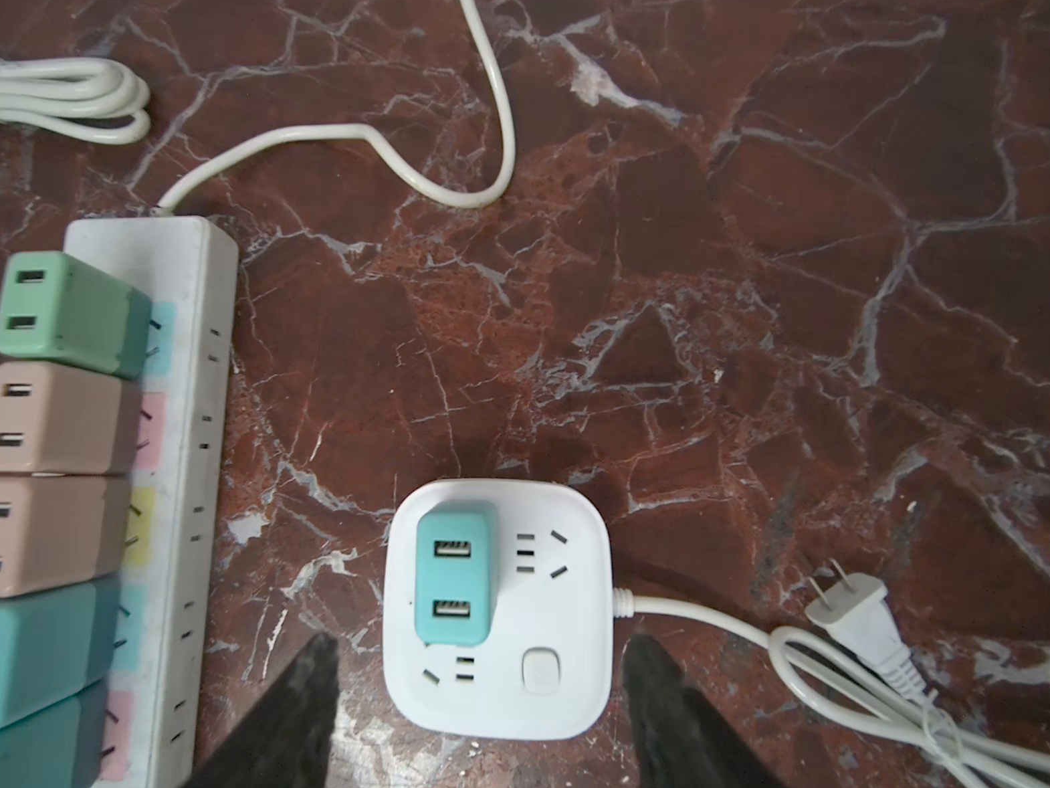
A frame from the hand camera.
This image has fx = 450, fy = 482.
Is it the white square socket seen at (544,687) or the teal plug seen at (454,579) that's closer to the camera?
The closer one is the teal plug.
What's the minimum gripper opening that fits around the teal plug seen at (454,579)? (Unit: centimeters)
About 2.7 centimeters across.
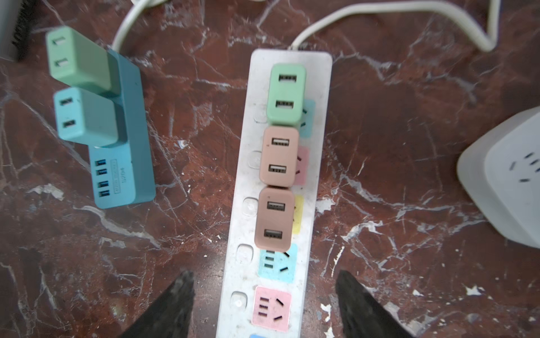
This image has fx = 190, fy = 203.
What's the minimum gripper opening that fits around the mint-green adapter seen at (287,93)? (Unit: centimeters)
About 2.6 centimeters across.
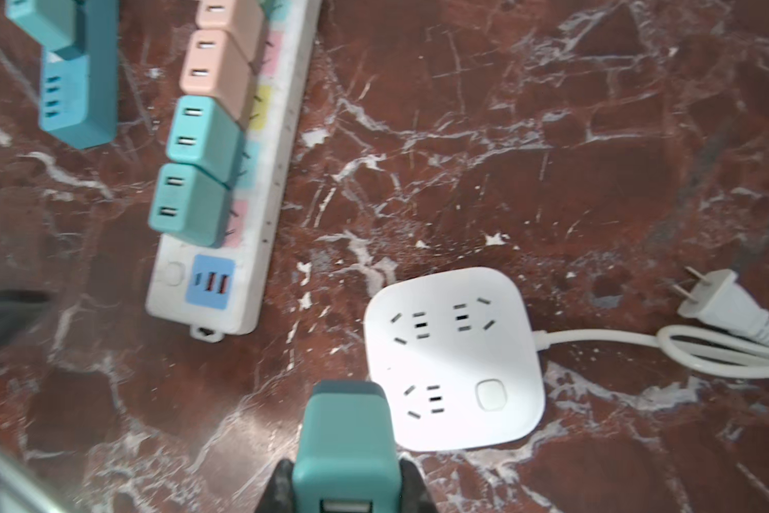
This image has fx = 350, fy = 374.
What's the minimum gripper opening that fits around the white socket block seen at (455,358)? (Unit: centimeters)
About 10.0 centimeters across.
